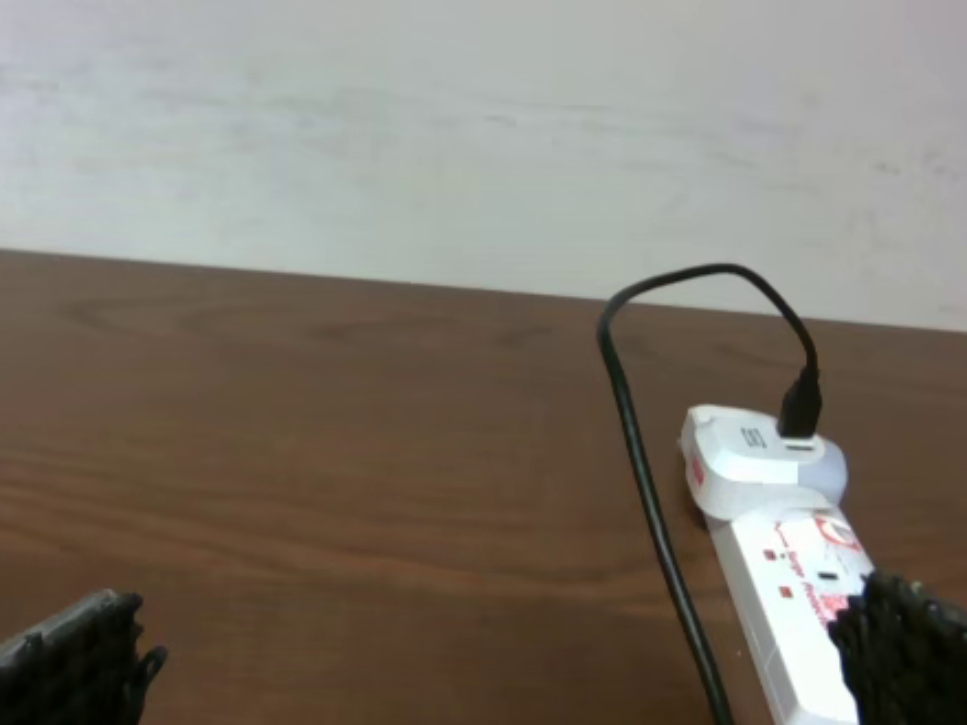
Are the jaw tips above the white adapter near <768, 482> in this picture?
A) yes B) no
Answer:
B
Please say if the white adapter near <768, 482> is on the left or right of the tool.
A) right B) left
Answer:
A
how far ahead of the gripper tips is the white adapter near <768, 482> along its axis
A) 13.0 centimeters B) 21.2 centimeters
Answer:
B
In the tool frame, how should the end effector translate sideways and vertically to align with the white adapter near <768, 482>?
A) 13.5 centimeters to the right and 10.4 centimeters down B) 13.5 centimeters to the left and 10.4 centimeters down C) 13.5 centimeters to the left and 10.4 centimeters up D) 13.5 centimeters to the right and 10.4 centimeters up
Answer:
A
